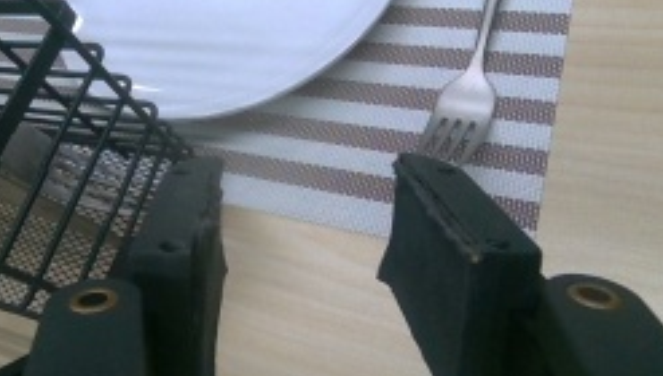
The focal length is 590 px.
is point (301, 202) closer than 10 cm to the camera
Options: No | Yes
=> No
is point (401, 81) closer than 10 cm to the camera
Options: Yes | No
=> No
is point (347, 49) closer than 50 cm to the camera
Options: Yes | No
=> Yes
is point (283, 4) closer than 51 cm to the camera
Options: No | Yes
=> Yes
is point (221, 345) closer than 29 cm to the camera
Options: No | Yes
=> Yes
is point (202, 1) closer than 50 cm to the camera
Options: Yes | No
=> Yes
